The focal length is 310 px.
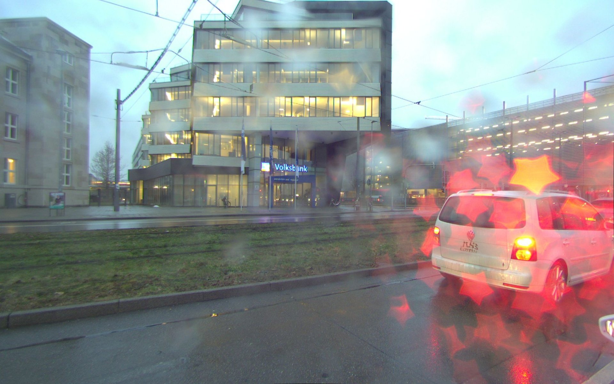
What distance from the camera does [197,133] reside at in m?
35.7

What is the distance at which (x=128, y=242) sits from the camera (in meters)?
8.53

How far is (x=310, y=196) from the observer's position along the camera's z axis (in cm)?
3928

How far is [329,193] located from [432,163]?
45.8 ft

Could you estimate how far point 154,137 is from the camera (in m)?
55.5

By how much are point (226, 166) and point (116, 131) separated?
14473 millimetres

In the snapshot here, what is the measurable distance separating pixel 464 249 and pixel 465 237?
170 millimetres

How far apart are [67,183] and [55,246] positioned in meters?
27.2

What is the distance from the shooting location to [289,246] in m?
8.21

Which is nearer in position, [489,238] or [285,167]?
[489,238]

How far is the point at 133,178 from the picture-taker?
174 ft

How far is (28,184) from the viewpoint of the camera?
26.6m

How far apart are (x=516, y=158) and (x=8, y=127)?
296 ft

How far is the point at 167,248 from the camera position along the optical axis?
7753 mm

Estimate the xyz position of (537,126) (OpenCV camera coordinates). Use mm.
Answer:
(52688, -15025, 72887)

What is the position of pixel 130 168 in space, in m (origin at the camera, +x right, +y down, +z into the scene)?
(-30.02, -4.20, 52.96)

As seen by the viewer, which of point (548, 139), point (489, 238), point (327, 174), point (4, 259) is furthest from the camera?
point (548, 139)

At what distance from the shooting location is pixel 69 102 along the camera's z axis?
29.6m

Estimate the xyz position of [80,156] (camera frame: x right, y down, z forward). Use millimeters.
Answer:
(-22180, -3520, 30540)

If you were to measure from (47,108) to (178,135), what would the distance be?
87.8ft

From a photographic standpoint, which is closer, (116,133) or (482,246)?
(482,246)

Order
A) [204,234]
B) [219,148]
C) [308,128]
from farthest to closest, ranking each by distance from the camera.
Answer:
[219,148] > [308,128] > [204,234]

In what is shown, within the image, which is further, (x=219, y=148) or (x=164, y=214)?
(x=219, y=148)
